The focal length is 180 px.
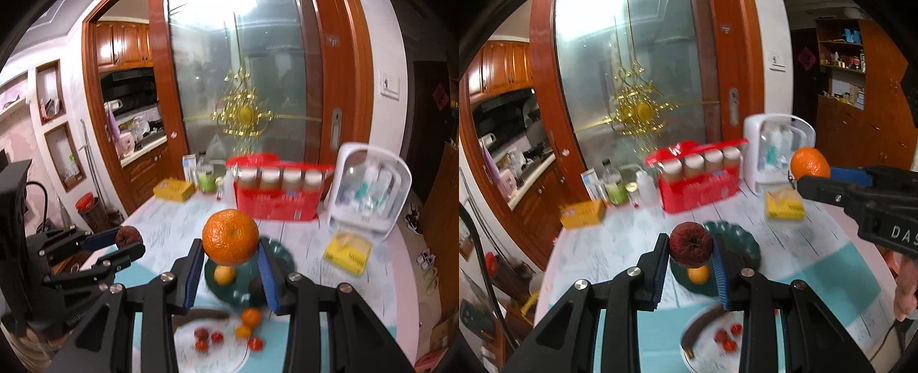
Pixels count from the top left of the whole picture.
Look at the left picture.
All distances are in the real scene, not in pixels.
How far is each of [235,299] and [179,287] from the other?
0.372 meters

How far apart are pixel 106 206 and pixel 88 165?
0.466 m

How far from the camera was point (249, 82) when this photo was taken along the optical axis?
55.7 cm

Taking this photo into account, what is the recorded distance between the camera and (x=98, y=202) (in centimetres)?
123.3

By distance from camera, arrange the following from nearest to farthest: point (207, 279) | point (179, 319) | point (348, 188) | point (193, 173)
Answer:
1. point (179, 319)
2. point (207, 279)
3. point (348, 188)
4. point (193, 173)

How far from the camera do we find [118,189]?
4.234 ft

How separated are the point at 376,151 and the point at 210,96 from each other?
2.111 feet

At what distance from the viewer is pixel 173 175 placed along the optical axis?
196.5 centimetres

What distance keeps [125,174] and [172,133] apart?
833 mm

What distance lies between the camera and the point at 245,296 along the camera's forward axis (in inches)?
15.21

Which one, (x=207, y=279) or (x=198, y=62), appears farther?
(x=198, y=62)

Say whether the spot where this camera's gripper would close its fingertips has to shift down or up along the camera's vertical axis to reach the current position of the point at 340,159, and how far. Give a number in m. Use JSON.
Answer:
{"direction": "up", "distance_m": 0.147}

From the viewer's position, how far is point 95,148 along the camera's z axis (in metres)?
1.134

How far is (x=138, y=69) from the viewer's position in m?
1.309

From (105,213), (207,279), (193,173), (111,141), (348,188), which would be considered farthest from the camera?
(105,213)

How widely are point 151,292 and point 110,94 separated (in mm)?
2086

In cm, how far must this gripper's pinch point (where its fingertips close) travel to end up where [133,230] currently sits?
10.3

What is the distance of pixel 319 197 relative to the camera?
1.676 ft

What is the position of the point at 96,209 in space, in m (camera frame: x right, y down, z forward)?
(-1.162, 0.101, 1.197)

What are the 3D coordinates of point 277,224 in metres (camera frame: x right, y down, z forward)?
(0.164, 0.092, 0.595)

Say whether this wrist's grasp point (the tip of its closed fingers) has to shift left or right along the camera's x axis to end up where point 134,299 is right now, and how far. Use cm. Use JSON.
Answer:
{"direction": "left", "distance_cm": 4.4}

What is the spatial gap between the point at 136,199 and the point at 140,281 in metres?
1.240

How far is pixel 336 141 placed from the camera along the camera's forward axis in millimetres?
540

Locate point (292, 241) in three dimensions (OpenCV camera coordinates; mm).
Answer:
(199, 139, 523)

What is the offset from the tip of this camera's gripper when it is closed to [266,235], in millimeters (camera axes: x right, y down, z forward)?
(116, 88, 429)

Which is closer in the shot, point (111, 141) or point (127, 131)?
point (111, 141)

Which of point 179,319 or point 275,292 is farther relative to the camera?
point 179,319
